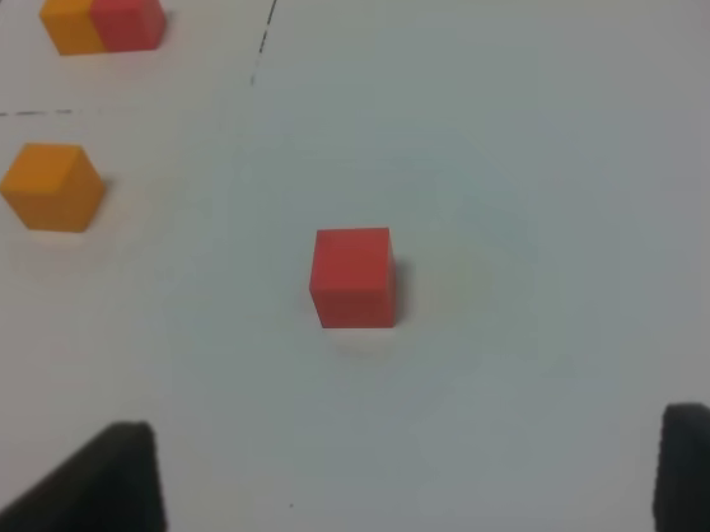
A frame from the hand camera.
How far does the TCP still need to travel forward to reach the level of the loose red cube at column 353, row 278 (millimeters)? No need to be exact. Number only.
262
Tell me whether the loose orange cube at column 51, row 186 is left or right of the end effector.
left
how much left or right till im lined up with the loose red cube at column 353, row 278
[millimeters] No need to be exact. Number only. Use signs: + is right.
-14
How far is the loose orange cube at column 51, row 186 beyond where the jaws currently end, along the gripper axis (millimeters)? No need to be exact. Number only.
350
